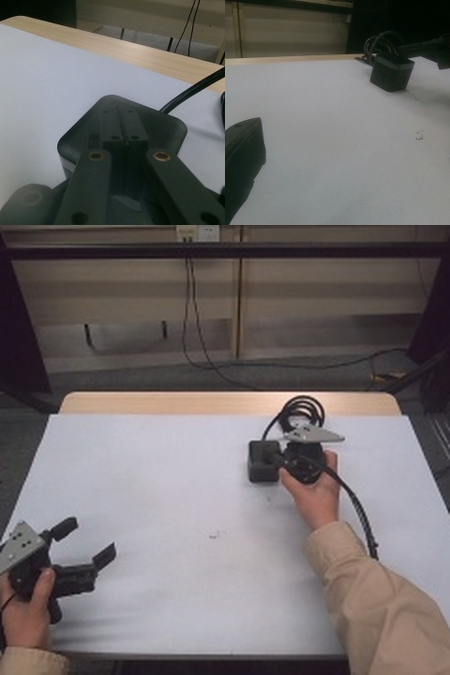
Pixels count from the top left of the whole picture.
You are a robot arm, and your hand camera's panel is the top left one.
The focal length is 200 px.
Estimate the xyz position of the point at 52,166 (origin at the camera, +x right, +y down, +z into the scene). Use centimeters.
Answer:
(-5.0, 4.4, 16.4)

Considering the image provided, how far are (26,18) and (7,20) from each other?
1.78 inches

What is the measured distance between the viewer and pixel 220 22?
1.129 m

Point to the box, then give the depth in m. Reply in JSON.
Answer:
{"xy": [120, 126], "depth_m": 0.089}

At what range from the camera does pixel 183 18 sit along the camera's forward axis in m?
1.197

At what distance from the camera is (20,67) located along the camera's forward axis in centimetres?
27.4

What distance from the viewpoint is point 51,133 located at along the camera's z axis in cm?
18.9

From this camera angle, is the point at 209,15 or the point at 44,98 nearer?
the point at 44,98

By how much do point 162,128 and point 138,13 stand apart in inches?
53.23

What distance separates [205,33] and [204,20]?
68 mm

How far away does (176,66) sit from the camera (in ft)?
1.021

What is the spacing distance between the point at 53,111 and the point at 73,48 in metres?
0.141

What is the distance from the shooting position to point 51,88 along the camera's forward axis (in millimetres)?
239

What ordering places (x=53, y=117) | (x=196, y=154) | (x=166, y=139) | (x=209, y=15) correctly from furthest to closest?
(x=209, y=15)
(x=53, y=117)
(x=196, y=154)
(x=166, y=139)

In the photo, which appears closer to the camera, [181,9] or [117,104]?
[117,104]

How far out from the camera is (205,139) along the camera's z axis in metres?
0.187

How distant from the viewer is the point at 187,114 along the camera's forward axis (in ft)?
0.685

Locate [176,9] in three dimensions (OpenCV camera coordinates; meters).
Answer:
(0.365, -0.588, 1.188)
